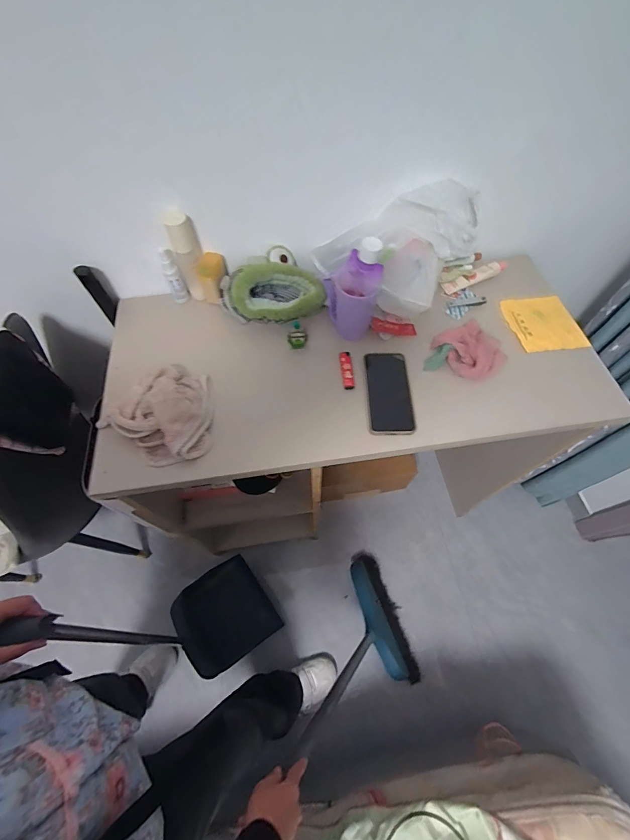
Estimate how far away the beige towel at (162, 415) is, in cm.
57.0
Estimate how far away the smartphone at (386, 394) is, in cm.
60.4
